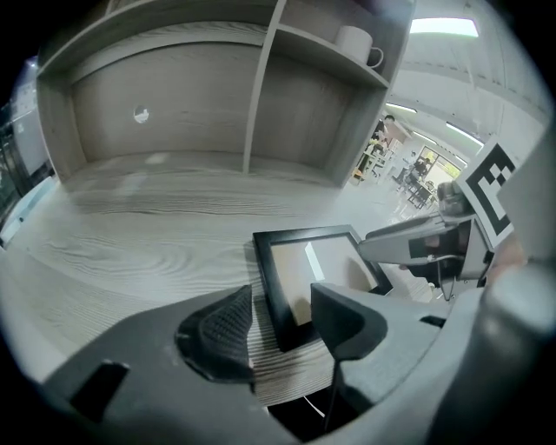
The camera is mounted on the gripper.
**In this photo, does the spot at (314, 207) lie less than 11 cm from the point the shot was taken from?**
no

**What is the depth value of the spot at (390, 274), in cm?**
14.6 cm

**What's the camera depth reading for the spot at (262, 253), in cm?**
12.4 cm

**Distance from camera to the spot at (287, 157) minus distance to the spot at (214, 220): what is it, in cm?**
22.2 cm

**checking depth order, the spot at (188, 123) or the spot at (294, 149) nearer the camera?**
the spot at (188, 123)

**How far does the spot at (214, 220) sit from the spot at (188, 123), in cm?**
30.1 cm

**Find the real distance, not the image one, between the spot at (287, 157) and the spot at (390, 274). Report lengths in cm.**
37.8 cm

